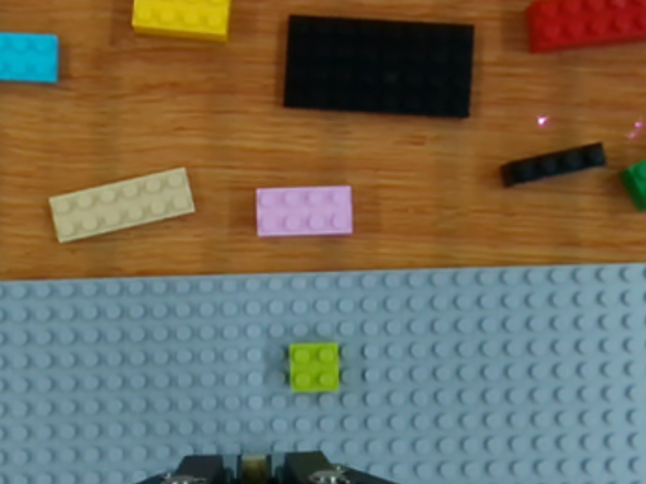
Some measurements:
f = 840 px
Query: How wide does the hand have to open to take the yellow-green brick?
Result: Approximately 16 mm.
